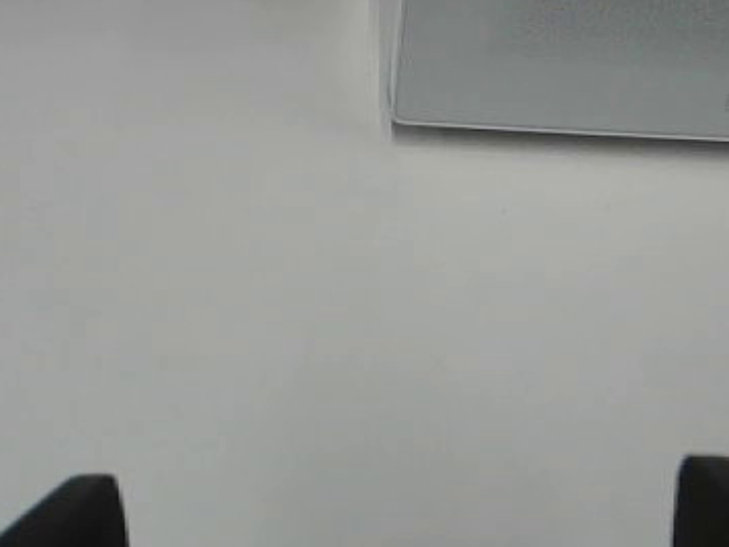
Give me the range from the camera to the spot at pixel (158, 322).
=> 0.466 metres
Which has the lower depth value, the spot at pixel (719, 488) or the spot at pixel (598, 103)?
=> The spot at pixel (719, 488)
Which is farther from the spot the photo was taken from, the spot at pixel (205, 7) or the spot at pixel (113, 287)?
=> The spot at pixel (205, 7)
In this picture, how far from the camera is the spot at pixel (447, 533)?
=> 0.400 metres
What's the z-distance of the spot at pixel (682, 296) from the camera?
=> 0.487 metres
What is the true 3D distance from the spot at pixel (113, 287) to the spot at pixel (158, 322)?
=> 0.031 metres
